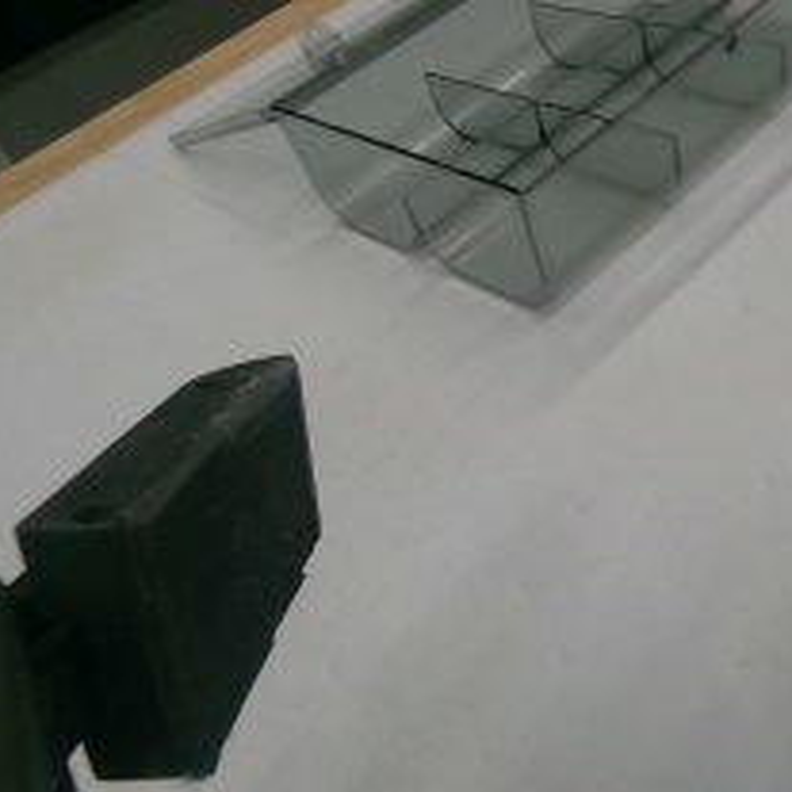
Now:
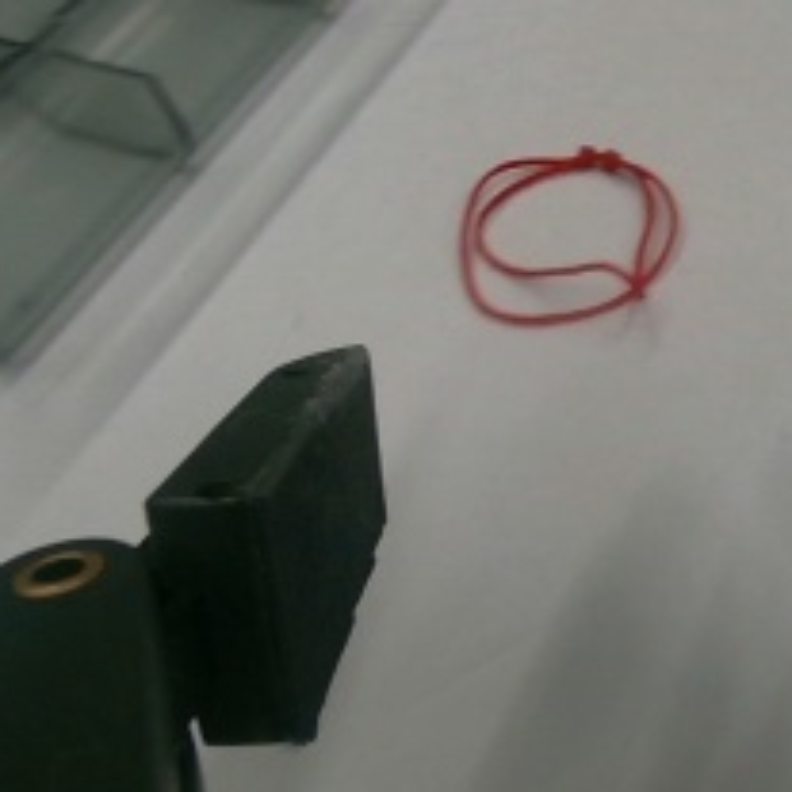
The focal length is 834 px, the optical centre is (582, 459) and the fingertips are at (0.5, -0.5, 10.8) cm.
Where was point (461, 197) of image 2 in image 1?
out of view
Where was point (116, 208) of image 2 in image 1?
[615, 225]
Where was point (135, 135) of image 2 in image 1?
[635, 179]
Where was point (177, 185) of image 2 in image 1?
[657, 214]
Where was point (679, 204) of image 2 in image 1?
out of view
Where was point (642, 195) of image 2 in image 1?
out of view
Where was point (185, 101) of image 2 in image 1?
[684, 156]
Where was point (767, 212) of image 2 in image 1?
out of view
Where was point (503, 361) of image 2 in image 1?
out of view
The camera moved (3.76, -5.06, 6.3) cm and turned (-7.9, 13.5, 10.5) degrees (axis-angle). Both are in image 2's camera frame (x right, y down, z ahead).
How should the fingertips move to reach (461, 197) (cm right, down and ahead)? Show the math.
Same point in image 1: out of view, so can't triangulate
Depth ~ 17.9 cm
Right of the camera = (x - centre x) * depth / focal length = (461 - 582) * 17.9 / 834 = -2.6 cm
Down from the camera = (y - centre y) * depth / focal length = (197 - 459) * 17.9 / 834 = -5.6 cm
Offset = (right, down, depth) - fingertips = (-2.6, -5.6, 17.9) - (0.5, -0.5, 10.8) = (-3.1, -5.1, 7.1) cm
Between the fingers? no
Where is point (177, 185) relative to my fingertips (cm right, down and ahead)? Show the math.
Same point in image 1: (657, 214)
Lens distortion: small
With the camera's turn undone = (657, 214) rotated by (7.9, -13.5, -10.5) degrees = (398, 87)
Disparity in x = 398 - 177 = 221 px
Pixels from centre = 398 - 582 = -184 px
Depth = (focal length * move right - pixels from centre * move ahead) / disparity = (834 * 3.76 - (-184) * 6.3) / 221 = (3135.84 - (-1159.2)) / 221 = 4295.04 / 221 = 19.4 cm
Right of the camera = (x - centre x) * depth / focal length = (177 - 582) * 19.4 / 834 = -9.4 cm
Down from the camera = (y - centre y) * depth / focal length = (185 - 459) * 19.4 / 834 = -6.4 cm
Offset = (right, down, depth) - fingertips = (-9.4, -6.4, 19.4) - (0.5, -0.5, 10.8) = (-9.9, -5.9, 8.6) cm
Between the fingers? no
